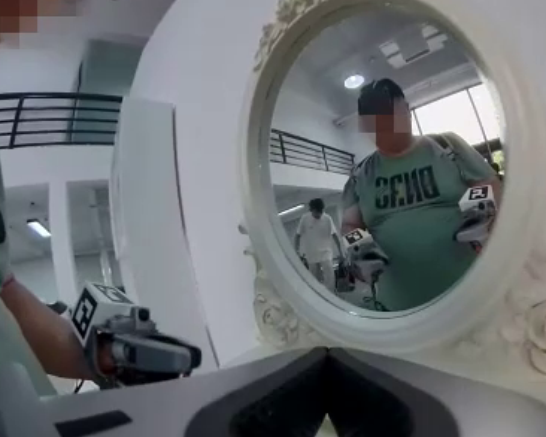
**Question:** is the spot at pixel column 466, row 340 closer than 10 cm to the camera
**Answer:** No.

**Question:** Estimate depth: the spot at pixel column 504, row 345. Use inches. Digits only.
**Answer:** 6.1

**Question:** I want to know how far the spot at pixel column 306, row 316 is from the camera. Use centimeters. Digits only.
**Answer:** 40.1

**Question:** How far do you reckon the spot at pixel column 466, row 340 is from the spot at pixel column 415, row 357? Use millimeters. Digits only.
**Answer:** 81

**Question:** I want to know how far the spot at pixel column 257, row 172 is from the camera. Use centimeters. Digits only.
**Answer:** 52.7

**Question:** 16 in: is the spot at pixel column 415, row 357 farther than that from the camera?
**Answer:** No.

